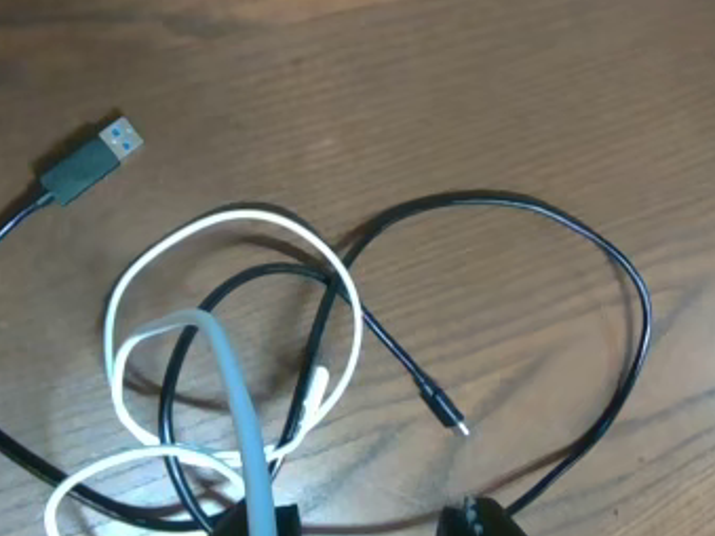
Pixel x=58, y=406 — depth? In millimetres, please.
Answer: It's roughly 255 mm from the lens.
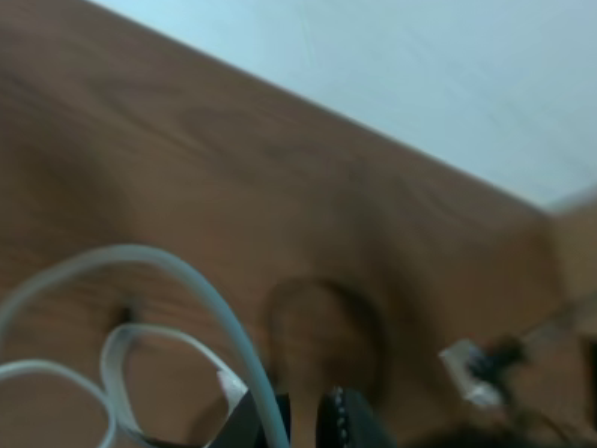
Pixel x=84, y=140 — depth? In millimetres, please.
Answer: It's roughly 445 mm from the lens.
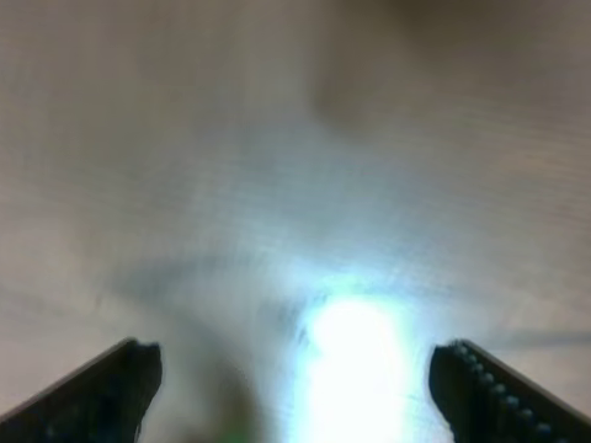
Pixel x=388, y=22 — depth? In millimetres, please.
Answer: It's roughly 193 mm from the lens.
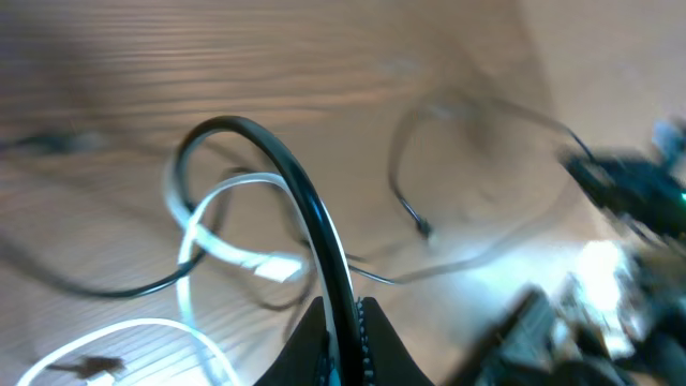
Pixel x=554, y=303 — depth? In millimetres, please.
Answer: It's roughly 655 mm from the lens.
